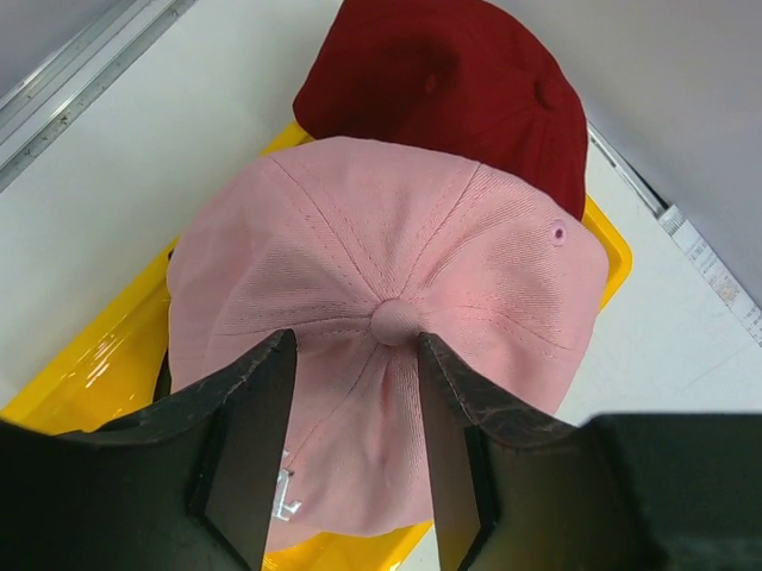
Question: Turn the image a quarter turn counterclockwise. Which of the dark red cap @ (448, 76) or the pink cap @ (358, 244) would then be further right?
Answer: The pink cap.

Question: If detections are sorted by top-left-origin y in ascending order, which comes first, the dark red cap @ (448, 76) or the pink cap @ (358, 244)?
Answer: The dark red cap.

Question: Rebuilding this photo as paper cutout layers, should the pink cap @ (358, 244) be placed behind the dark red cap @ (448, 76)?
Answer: No.

